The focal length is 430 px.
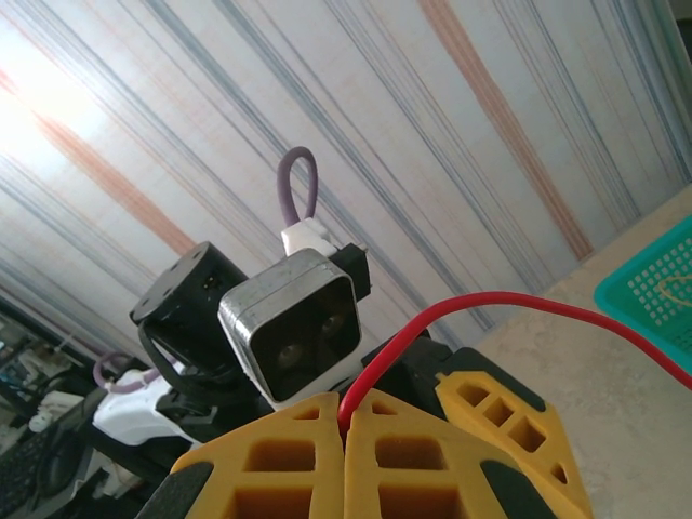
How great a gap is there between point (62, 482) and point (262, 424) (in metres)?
0.70

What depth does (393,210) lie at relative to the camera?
717 mm

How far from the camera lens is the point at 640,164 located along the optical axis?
747 millimetres

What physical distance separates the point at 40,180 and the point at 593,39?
859mm

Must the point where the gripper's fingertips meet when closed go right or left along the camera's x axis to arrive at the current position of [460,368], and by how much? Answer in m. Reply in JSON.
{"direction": "right", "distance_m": 0.046}

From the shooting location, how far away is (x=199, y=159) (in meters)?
0.64

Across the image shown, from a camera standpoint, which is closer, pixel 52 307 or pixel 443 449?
pixel 443 449

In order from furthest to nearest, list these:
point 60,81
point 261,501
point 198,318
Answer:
point 60,81, point 198,318, point 261,501

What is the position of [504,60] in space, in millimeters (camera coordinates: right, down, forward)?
(246, -301, 646)

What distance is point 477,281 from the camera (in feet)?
2.61

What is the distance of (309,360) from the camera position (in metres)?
0.15

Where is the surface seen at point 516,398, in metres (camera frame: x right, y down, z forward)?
(0.064, 0.052, 0.156)

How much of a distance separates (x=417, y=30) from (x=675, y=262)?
46.5 centimetres

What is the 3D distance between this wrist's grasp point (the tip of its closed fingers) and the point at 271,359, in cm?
5.2

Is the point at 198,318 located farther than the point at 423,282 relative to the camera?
No

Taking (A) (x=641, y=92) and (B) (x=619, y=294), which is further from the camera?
(A) (x=641, y=92)

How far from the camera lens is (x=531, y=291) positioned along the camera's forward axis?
81.9cm

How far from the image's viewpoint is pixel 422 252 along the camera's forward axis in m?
0.76

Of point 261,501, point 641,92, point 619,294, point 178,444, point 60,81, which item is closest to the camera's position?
point 261,501

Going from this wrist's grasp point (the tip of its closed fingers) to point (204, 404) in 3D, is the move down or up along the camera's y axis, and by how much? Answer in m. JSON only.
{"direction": "down", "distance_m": 0.061}

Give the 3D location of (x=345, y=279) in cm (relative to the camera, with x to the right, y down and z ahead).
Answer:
(0.1, 0.8, 14.6)

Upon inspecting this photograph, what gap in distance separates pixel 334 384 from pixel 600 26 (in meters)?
0.74

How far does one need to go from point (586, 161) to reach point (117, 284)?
32.39 inches

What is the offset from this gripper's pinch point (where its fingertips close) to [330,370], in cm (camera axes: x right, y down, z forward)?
(-0.6, 1.0, 7.0)

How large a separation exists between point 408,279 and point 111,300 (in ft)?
1.67

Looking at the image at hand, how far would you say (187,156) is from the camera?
63.7cm

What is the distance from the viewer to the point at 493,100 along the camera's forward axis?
2.193 ft
